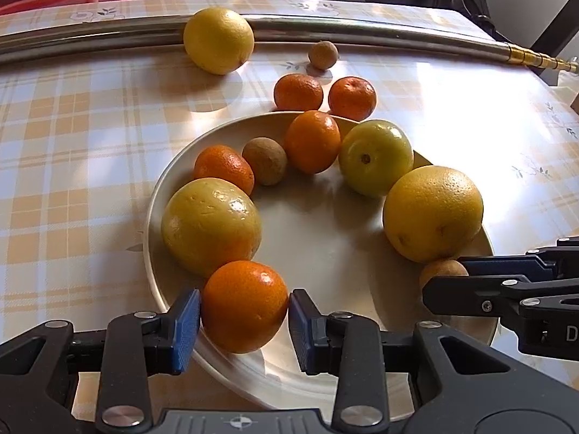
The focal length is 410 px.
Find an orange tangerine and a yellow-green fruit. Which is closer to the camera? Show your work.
Orange tangerine: pixel (243, 306), depth ≈ 14.0 cm
Yellow-green fruit: pixel (210, 225), depth ≈ 17.5 cm
Depths: 14.0 < 17.5
Answer: orange tangerine
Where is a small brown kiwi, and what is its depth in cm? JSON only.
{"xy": [441, 270], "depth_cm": 18.5}
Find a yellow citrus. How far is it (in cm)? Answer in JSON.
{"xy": [218, 40], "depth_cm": 29.9}
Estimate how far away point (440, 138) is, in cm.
32.0
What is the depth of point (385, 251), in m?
0.226
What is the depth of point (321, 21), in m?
0.378
